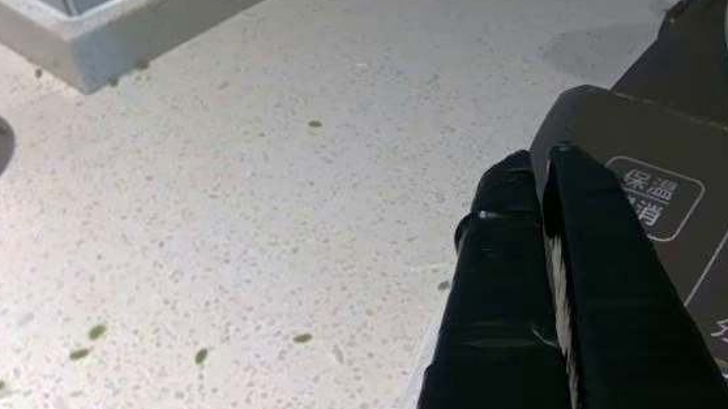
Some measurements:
Does the camera see point 698,11 at a greater distance than point 585,132? Yes or no?
=> yes
Camera-to-point 321,390 range?
=> Depth: 39.0 cm.
delta depth point 101,223 vs point 630,147?
=> Roughly 30.6 cm farther from the camera.
Depth estimate for point 439,169, please.
=> Point 439,169 sits about 49.3 cm away.
